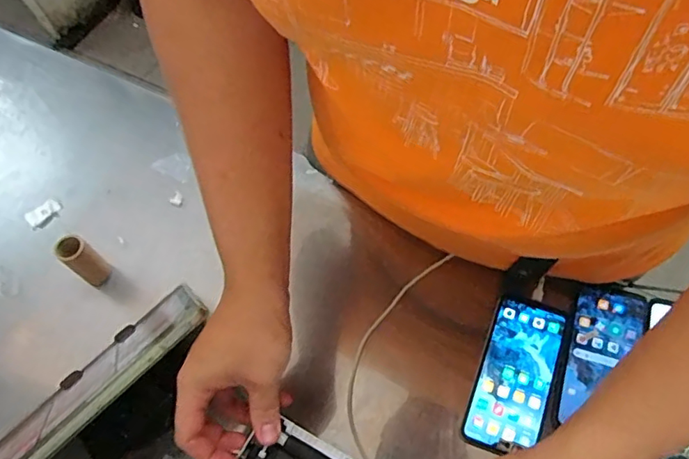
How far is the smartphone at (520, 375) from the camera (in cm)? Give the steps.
Edge pixels: (536, 303), (495, 452)
True span across the line of sight: about 15.8 cm
Span in pixels = sqrt((536 - 495)^2 + (452 - 303)^2) = 155 px
Focal length: about 530 px
Depth = focal length * true span / span in pixels = 530 * 15.8 / 155 = 54.0 cm
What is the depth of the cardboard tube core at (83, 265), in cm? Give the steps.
Edge pixels: (58, 240), (109, 281)
True span across the line of sight: about 7.2 cm
Span in pixels = sqrt((109 - 58)^2 + (281 - 240)^2) = 65 px
Depth = focal length * true span / span in pixels = 530 * 7.2 / 65 = 58.7 cm
